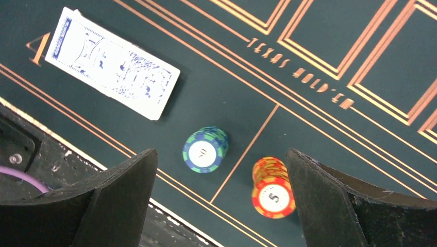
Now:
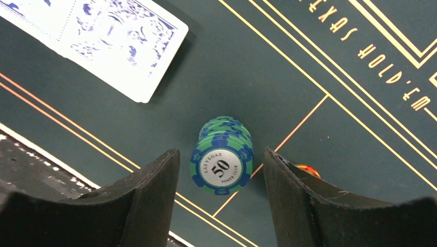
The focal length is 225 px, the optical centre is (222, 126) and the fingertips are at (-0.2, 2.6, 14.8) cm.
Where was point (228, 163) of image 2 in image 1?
[206, 150]
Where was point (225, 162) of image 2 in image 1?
[204, 149]
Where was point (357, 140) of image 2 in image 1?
[307, 134]
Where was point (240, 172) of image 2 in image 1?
[215, 155]
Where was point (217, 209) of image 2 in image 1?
[213, 195]
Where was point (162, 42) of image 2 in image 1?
[165, 82]
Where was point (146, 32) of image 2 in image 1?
[155, 76]
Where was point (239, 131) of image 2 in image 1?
[214, 131]
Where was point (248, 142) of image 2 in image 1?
[219, 137]
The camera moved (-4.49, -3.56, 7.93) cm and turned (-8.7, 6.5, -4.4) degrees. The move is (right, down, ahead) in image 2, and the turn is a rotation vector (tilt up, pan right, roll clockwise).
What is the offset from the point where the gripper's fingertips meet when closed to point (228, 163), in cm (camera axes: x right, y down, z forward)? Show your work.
In image 1: (206, 150)
Lens distortion: small
With the camera's turn undone = (206, 150) rotated by (8.7, -6.5, 4.4) degrees = (180, 114)
Parallax in y = 114 - 163 = -49 px
Pixels from centre = 114 - 126 = -12 px
Depth = (focal length × move down - pixels from centre × move ahead) / parallax = (225 × (-3.56) - (-12) × 7.93) / (-49) = (-801 - (-95.16)) / (-49) = -705.84 / (-49) = 14.4 cm
Right of the camera = (x - centre x) × depth / focal length = (228 - 222) × 14.4 / 225 = 0.4 cm
Down from the camera = (y - centre y) × depth / focal length = (163 - 126) × 14.4 / 225 = 2.4 cm
Offset = (right, down, depth) - fingertips = (0.4, 2.4, 14.4) - (-0.2, 2.6, 14.8) = (0.6, -0.2, -0.4) cm
Would the fingertips close on that exact spot? yes
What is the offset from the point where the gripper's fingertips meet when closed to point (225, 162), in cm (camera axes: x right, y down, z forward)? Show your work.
In image 1: (204, 149)
Lens distortion: small
With the camera's turn undone = (204, 149) rotated by (8.7, -6.5, 4.4) degrees = (178, 112)
Parallax in y = 112 - 162 = -50 px
Pixels from centre = 112 - 126 = -14 px
Depth = (focal length × move down - pixels from centre × move ahead) / parallax = (225 × (-3.56) - (-14) × 7.93) / (-50) = (-801 - (-111.02)) / (-50) = -689.98 / (-50) = 13.8 cm
Right of the camera = (x - centre x) × depth / focal length = (225 - 222) × 13.8 / 225 = 0.2 cm
Down from the camera = (y - centre y) × depth / focal length = (162 - 126) × 13.8 / 225 = 2.2 cm
Offset = (right, down, depth) - fingertips = (0.2, 2.2, 13.8) - (-0.2, 2.6, 14.8) = (0.4, -0.4, -1.0) cm
Would the fingertips close on that exact spot? maybe
